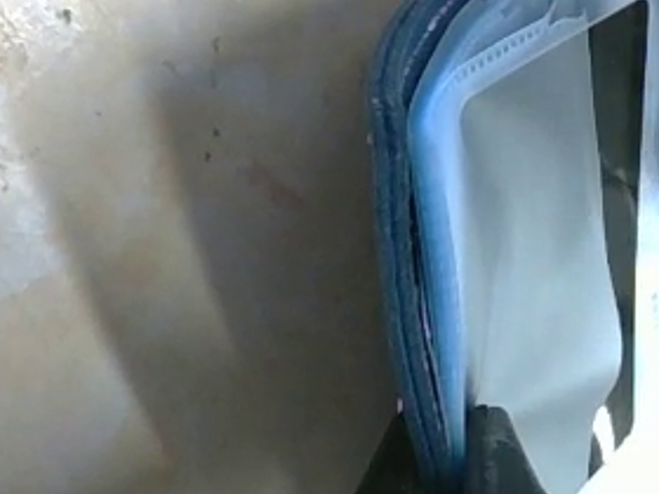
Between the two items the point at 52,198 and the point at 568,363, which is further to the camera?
the point at 568,363

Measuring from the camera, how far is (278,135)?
131mm

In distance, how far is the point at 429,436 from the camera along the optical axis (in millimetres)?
120

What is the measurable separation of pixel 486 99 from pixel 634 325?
0.234 ft

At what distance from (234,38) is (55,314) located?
38 mm

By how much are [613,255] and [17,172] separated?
0.344 ft

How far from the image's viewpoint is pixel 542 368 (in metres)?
0.165

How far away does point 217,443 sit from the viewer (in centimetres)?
13.4

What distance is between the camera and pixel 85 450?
0.396 ft

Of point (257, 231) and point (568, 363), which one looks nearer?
point (257, 231)

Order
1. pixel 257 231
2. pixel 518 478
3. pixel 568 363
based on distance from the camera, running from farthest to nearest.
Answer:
pixel 568 363 > pixel 257 231 > pixel 518 478

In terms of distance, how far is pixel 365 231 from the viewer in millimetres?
144

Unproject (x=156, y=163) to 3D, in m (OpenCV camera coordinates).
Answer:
(-0.019, -0.009, 0.120)

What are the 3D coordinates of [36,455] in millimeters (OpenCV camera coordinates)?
(-32, 23, 117)

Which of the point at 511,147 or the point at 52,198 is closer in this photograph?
the point at 52,198

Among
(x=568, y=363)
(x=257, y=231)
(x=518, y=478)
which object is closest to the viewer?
(x=518, y=478)

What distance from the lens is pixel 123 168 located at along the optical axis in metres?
0.118

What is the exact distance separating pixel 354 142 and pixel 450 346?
0.108 feet

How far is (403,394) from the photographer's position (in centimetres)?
12.4

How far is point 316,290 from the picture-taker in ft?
0.461

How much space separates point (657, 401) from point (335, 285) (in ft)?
0.330

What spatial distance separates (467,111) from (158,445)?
0.058 meters

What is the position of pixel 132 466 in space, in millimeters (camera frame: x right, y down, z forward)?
(-23, 27, 126)
